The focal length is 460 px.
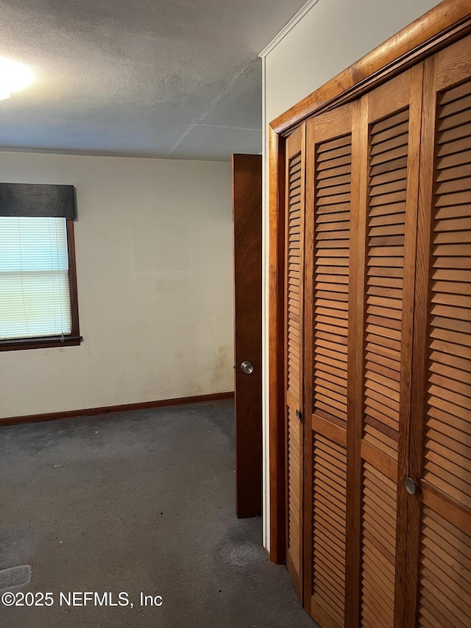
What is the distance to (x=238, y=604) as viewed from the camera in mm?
1956

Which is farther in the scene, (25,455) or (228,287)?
(228,287)

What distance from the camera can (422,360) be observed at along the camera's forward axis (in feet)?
3.84

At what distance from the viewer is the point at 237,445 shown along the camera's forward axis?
2557mm

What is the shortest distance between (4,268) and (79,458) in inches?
70.0

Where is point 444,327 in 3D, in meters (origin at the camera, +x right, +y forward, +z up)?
(0.50, 1.11, -0.03)

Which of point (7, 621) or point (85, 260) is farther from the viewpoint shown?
point (85, 260)

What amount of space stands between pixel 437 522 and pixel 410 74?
1.13 metres

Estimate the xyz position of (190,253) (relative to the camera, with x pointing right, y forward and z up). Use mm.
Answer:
(-439, 4457, 585)

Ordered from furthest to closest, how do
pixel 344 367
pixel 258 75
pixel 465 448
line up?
pixel 258 75, pixel 344 367, pixel 465 448

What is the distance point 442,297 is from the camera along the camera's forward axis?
3.62 feet

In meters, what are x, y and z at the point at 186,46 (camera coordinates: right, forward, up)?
(-0.21, 1.95, 1.13)

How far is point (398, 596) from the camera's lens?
131 centimetres

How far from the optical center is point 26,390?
4.12 metres

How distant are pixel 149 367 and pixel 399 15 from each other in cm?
372

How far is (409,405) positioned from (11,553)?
2.16 meters

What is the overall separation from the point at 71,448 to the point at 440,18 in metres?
3.53

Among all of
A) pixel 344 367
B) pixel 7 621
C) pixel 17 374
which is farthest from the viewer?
pixel 17 374

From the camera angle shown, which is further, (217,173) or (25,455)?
(217,173)

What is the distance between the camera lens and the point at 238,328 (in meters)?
2.45

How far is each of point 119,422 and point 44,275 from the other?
147 cm

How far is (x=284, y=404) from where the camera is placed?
2074 millimetres

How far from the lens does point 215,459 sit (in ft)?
11.0
